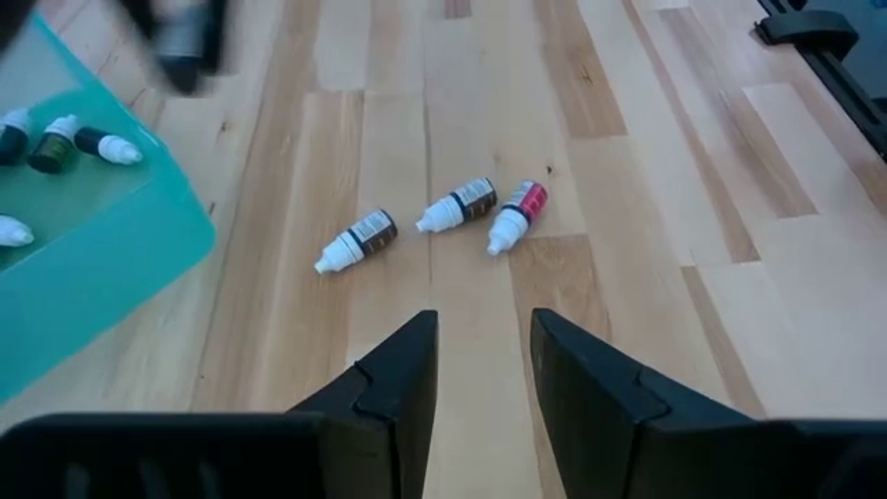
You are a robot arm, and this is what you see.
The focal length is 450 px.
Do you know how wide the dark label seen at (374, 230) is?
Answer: Approx. 2.2 centimetres.
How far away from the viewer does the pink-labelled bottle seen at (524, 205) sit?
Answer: Approx. 24.5 centimetres.
